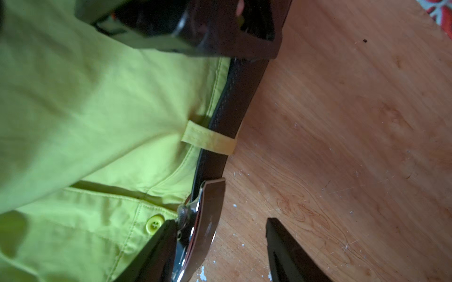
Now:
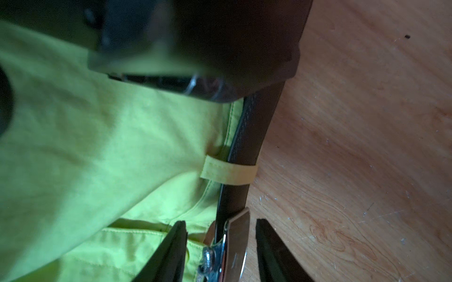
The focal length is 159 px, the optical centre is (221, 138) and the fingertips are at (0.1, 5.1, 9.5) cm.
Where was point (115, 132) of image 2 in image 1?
[97, 88]
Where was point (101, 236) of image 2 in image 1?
[75, 197]
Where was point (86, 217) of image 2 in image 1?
[62, 167]
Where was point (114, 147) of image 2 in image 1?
[95, 103]
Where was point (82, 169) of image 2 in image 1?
[59, 119]
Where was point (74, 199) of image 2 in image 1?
[48, 148]
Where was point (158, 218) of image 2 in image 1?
[135, 186]
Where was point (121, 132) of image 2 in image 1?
[103, 89]
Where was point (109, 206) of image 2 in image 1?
[88, 158]
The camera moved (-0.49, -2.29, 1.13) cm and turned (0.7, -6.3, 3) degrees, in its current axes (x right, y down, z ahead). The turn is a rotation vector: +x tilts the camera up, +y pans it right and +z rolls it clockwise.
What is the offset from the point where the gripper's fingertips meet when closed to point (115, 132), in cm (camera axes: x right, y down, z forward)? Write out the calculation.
In image 1: (97, 88)
Lens distortion: small, but non-square pixels can throw off triangulation
Depth by eye ≈ 9.4 cm
Right of the camera = (x - centre x) * depth / focal length = (115 - 221) * 9.4 / 159 = -6.3 cm
Down from the camera = (y - centre y) * depth / focal length = (132 - 138) * 9.4 / 159 = -0.4 cm
Offset = (right, down, depth) - fingertips = (-6.3, -0.4, 9.4) - (0.1, 5.1, 9.5) = (-6.4, -5.5, -0.1) cm
Between the fingers? no
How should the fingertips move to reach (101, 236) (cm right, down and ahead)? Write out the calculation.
In image 1: (75, 197)
Lens distortion: small
Corrected for the turn = (75, 197) rotated by (-0.7, 6.3, -3) degrees = (107, 201)
Shift in y = 201 - 236 = -35 px
Pixels from centre = 201 - 138 = 63 px
Depth = (focal length * move down - pixels from centre * move ahead) / shift = (159 * (-2.29) - 63 * 1.13) / (-35) = (-364.11 - 71.19) / (-35) = -435.3 / (-35) = 12.4 cm
Right of the camera ≈ -9.4 cm
Down from the camera ≈ 7.2 cm
Offset = (right, down, depth) - fingertips = (-9.4, 7.2, 12.4) - (0.1, 5.1, 9.5) = (-9.5, 2.1, 2.9) cm
Between the fingers? no
